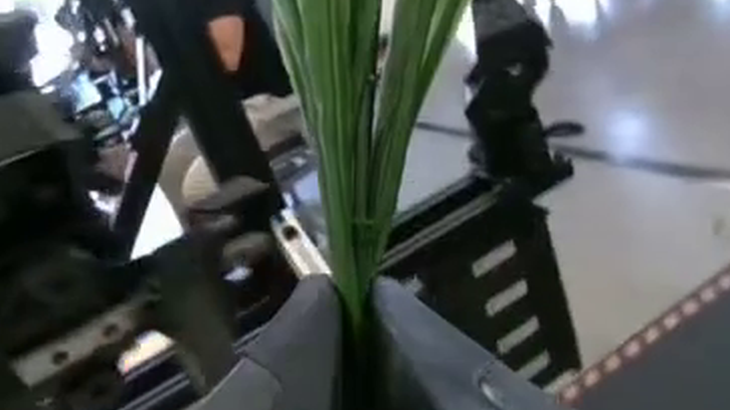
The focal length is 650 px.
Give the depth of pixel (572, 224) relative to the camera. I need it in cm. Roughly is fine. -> 209 cm
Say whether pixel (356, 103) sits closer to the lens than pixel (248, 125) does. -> yes
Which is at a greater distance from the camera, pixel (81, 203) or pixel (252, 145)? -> pixel (252, 145)
